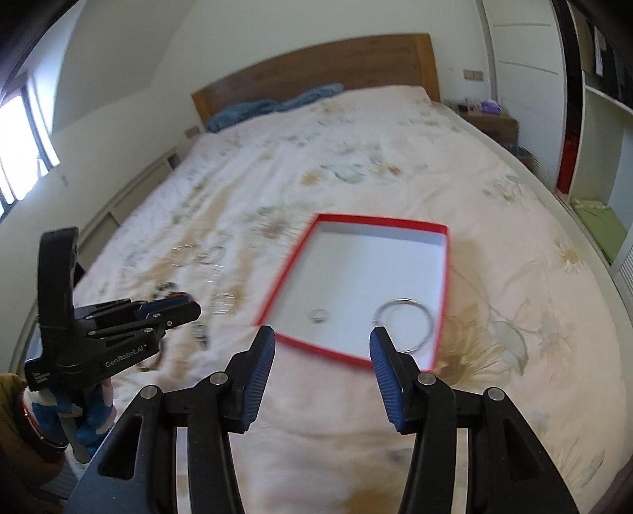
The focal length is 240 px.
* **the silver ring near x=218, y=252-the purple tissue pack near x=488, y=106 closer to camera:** silver ring
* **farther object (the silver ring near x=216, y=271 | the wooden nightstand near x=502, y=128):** wooden nightstand
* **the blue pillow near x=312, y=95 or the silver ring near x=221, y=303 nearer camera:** silver ring
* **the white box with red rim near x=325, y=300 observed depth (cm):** 32.2
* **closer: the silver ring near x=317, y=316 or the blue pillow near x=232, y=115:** silver ring
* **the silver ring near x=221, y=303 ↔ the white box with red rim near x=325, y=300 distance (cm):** 17.6
